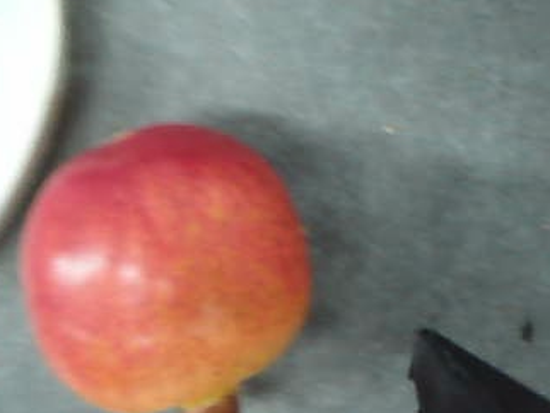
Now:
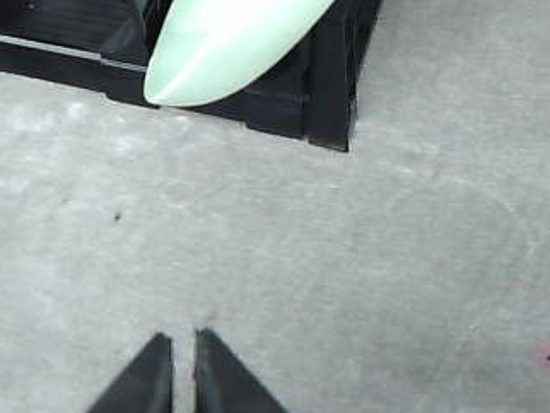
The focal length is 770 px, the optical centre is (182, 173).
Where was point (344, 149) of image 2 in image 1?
out of view
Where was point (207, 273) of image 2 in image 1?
out of view
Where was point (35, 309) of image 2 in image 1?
[214, 6]
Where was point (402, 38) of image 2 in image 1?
out of view
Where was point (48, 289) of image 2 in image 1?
out of view
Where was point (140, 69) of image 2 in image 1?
out of view
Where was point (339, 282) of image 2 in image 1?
out of view
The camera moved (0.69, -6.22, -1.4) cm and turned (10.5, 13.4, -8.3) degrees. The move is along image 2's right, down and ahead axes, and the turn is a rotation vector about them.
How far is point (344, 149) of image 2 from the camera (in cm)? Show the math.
Match in image 1: out of view, so can't triangulate
Depth by eye ≈ 29.2 cm
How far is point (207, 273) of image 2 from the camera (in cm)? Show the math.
Match in image 1: out of view, so can't triangulate
Depth by eye ≈ 28.1 cm
